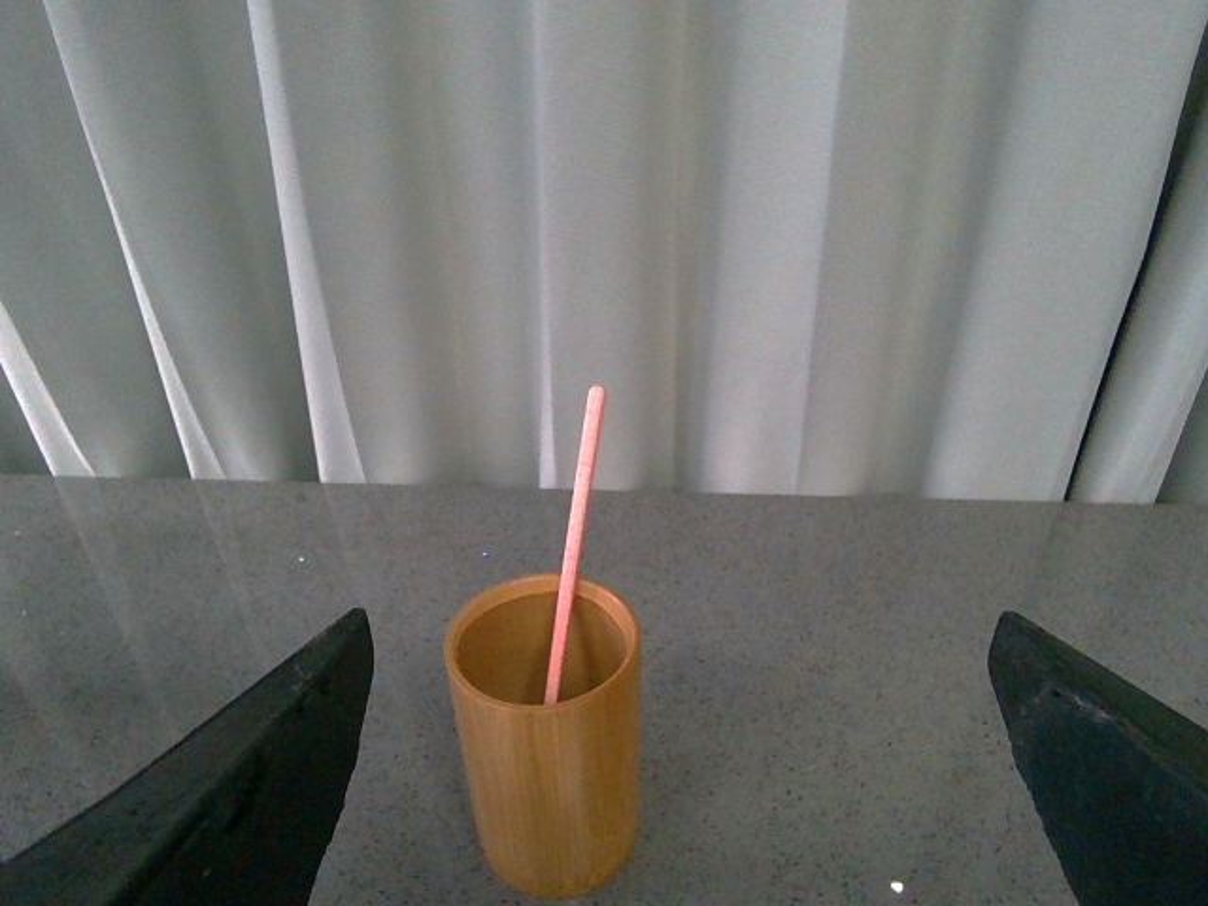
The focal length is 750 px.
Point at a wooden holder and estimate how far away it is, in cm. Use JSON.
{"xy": [544, 795], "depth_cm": 30.6}
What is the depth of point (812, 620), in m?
0.516
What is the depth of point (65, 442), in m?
0.677
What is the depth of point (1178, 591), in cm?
53.7
